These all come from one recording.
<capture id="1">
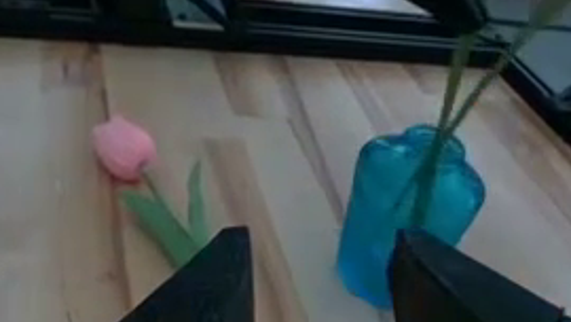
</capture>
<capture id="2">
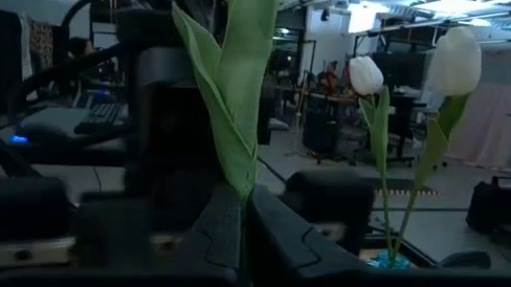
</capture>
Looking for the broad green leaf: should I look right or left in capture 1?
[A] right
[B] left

[B]

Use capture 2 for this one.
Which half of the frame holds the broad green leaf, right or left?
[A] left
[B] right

[B]

